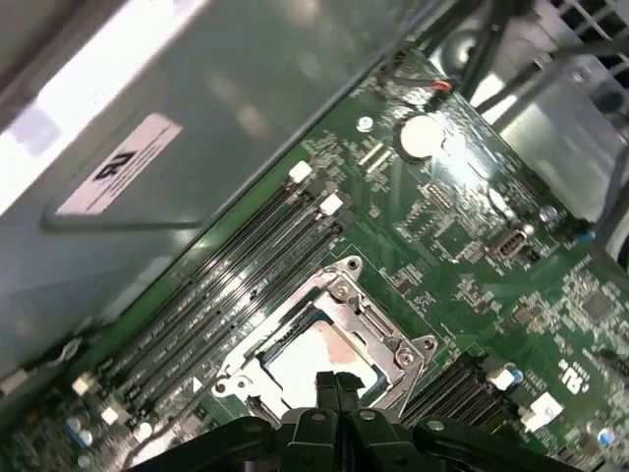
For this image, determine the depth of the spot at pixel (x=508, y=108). That's 20.4 centimeters.
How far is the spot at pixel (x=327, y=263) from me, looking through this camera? Maybe 19.6 centimeters.
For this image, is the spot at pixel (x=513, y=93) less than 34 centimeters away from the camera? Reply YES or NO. YES
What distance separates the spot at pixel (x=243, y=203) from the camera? I'd say 19.5 centimeters.
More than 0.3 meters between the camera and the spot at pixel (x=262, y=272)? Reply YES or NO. NO
